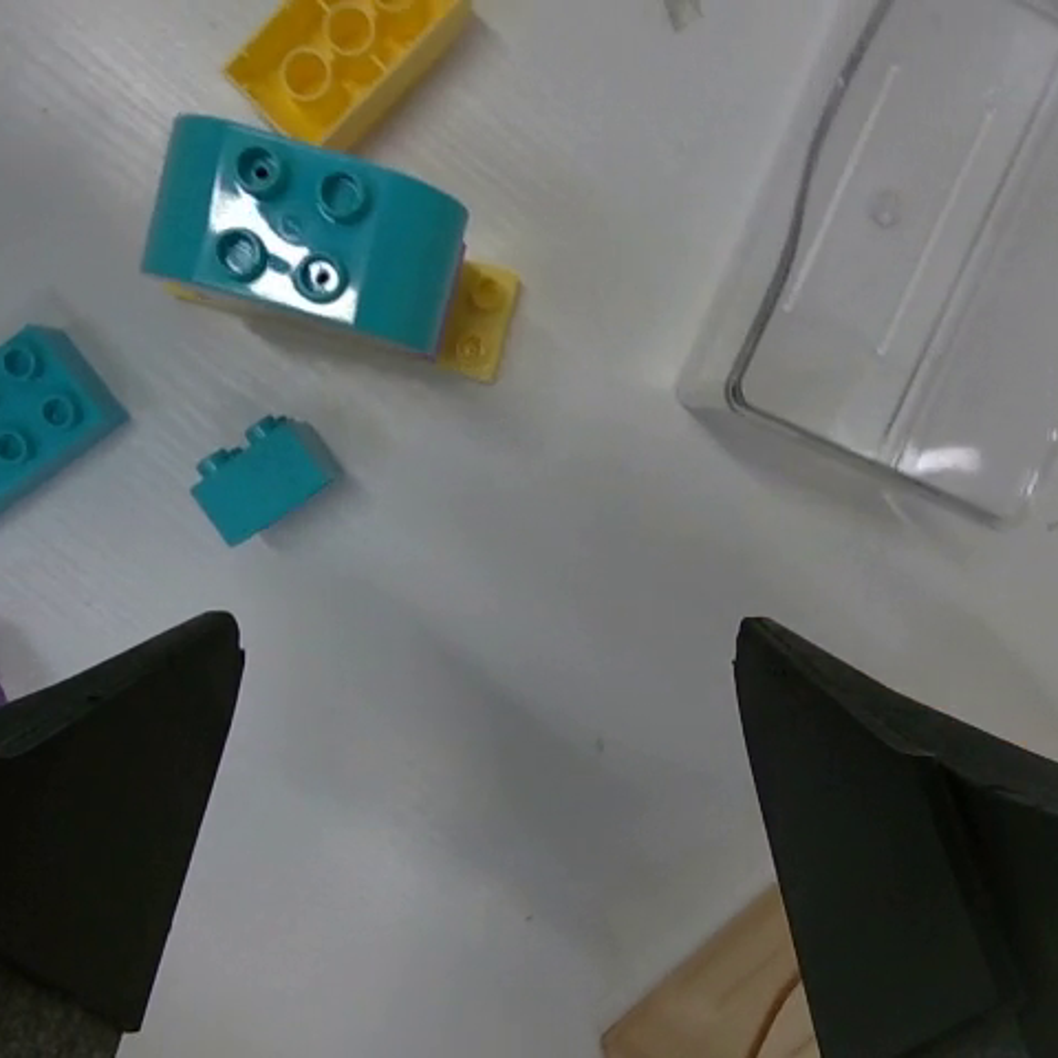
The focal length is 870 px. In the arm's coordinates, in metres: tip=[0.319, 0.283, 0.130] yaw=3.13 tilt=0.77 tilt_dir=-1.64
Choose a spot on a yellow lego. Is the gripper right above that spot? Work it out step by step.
Yellow lego: at (481, 314)
Going straight down, the gripper lands at: (482, 548)
Gap right in the picture ≈ 0.000 m
Gap up in the picture ≈ 0.068 m
Picture right, in the arm's axes = (cos(yaw), sin(yaw)) = (cos(3.13), sin(3.13)) = (-1.000, 0.012)
Picture up, in the arm's axes = (-sin(yaw), cos(yaw)) = (-0.012, -1.000)
Move = gap right * picture right + gap up * picture up = 0.000 * (-1.000, 0.012) + 0.068 * (-0.012, -1.000) = (-0.001, -0.068) m
New position = tip + move = (0.319, 0.283) + (-0.001, -0.068) = (0.318, 0.215) m
Length of the move = sqrt((-0.001)^2 + (-0.068)^2) = 0.068 m
Lined up (within 0.02 m)? 0.068 >= 0.02, so no
